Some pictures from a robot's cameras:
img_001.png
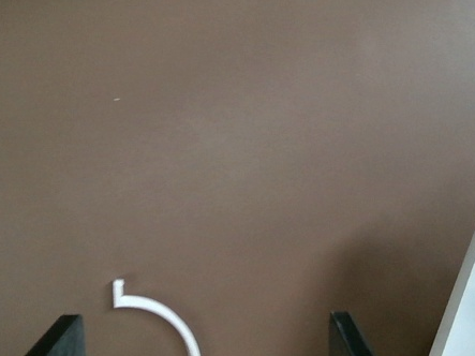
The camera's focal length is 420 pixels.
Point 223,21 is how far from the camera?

51.9 cm

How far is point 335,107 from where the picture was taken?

55.4 cm

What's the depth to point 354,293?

52.1 cm

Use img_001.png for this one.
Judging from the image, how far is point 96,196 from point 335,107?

32.4 cm

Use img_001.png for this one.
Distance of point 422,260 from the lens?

56.0 cm

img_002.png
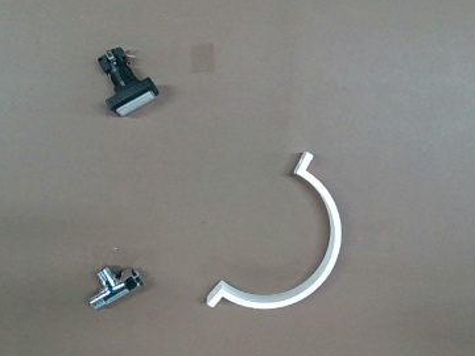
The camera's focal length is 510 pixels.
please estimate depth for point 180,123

54.5 cm

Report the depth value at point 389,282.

56.5 cm

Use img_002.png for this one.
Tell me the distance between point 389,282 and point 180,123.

29.0 cm

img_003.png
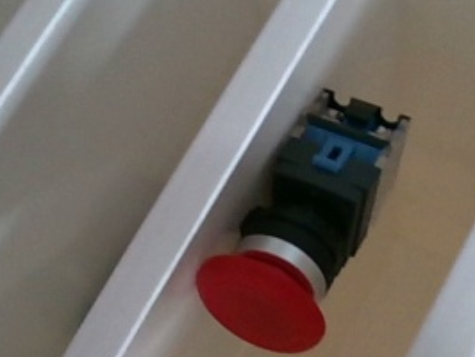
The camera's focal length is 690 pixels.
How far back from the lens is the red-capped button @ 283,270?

18.3 cm

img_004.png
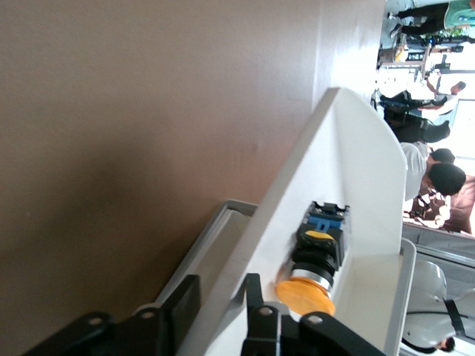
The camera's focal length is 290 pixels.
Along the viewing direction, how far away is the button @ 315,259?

19.6 cm

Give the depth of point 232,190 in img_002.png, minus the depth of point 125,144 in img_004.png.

23.9 cm

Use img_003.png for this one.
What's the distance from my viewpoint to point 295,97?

18.9 cm

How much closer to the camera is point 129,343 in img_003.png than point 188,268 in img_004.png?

26.1 cm

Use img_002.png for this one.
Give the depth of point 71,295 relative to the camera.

55.1 cm

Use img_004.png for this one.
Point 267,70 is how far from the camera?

53.6 cm

